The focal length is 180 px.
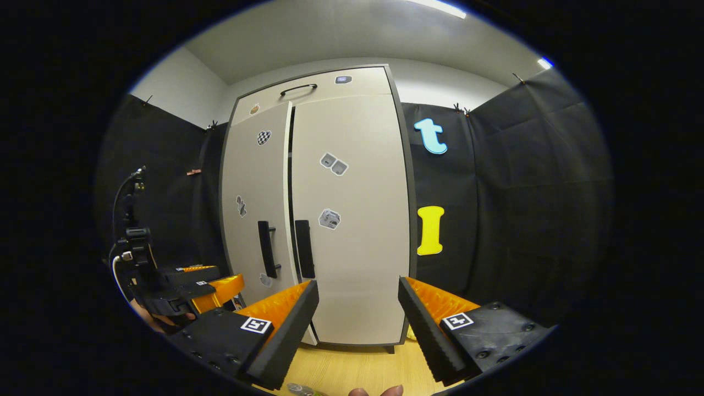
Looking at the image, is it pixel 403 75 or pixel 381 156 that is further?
pixel 403 75

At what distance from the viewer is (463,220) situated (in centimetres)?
93.1

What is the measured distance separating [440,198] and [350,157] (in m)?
0.778

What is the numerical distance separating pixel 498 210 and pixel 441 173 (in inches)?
17.20

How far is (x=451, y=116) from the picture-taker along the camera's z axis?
3.253ft

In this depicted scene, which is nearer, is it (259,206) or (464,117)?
(259,206)

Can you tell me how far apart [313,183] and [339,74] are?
0.399 metres

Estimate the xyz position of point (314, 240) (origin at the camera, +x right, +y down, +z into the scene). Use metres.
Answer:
(-0.083, 0.093, 0.367)

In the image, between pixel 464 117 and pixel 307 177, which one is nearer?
pixel 307 177

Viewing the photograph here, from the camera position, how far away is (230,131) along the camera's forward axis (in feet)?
1.393

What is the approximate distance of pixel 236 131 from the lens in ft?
1.380

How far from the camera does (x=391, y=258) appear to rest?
34.7 centimetres

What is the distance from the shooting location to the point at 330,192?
36.8cm

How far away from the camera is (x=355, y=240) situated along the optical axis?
35.7 cm

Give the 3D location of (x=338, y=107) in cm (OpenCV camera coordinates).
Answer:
(-3.6, -27.0, 38.3)

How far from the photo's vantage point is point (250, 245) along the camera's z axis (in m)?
0.390

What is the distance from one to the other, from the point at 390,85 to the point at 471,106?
4.538 feet

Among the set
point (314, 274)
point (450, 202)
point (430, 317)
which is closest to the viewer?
point (430, 317)

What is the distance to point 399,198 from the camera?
1.149 ft

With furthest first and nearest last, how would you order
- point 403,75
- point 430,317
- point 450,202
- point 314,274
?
point 403,75, point 450,202, point 314,274, point 430,317

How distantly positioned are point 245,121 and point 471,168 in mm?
1213

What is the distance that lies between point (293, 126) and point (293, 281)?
43.6 cm

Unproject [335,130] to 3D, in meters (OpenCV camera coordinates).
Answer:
(-0.041, -0.190, 0.378)
